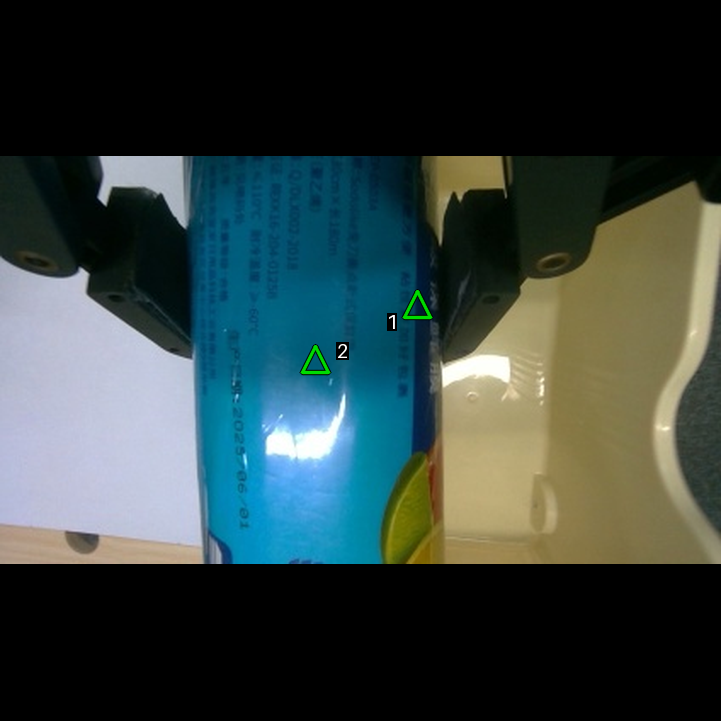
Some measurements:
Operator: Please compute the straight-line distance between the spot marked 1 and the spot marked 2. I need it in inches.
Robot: About 0.9 in
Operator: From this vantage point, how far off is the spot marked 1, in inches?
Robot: About 2.9 in
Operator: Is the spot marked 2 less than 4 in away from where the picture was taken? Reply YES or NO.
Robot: YES
